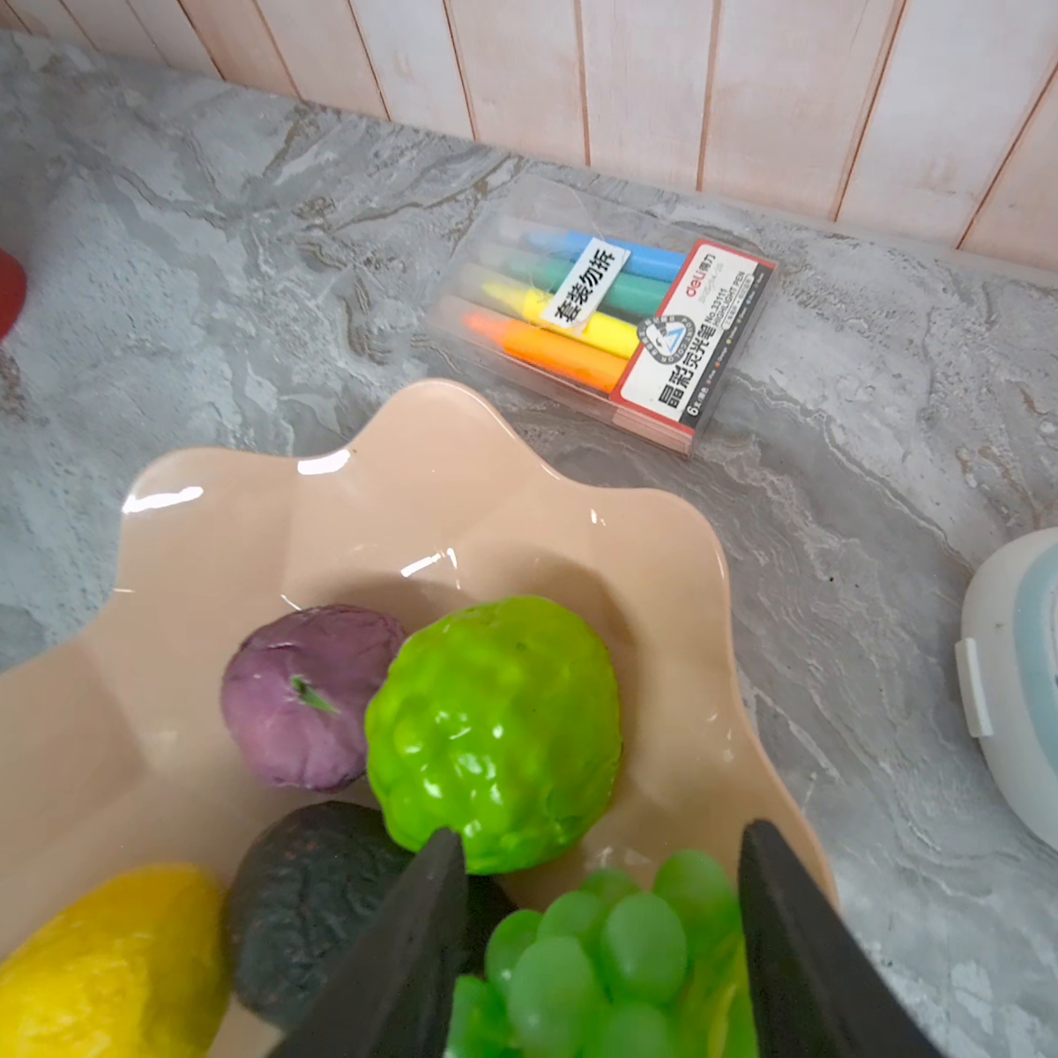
Operator: Sweeping your eyes right to left across the picture, which one do you see second, the yellow lemon-like fruit seen at (112, 986) or the bright green bumpy fruit seen at (494, 714)?
Robot: the yellow lemon-like fruit
Operator: If I'm facing the camera, should I look to my right or left of the yellow lemon-like fruit seen at (112, 986) to find the bright green bumpy fruit seen at (494, 714)?
Robot: left
Operator: To drag a selection box from the center of the yellow lemon-like fruit seen at (112, 986) to the center of the bright green bumpy fruit seen at (494, 714) in top-origin pixel coordinates, would the y displacement be negative or positive?
Robot: negative
Operator: With image rows numbered from the top starting at zero, is the row number of the bright green bumpy fruit seen at (494, 714) larger than that of the yellow lemon-like fruit seen at (112, 986)?
Robot: no
